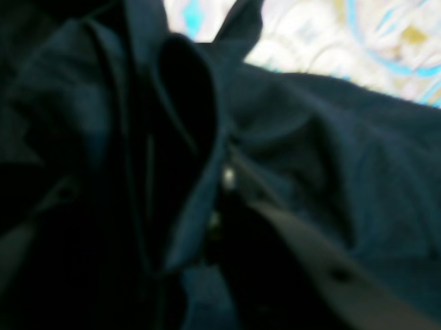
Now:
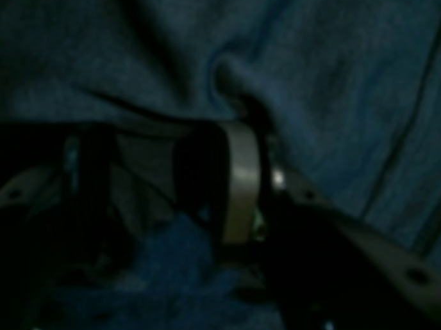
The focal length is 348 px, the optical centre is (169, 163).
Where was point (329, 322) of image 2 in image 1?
on the gripper
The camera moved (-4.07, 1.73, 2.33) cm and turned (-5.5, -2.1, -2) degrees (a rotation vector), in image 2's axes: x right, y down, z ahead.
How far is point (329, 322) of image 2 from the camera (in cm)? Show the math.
In image 1: it moves with the camera, so can't triangulate
Depth ≈ 7.2 cm
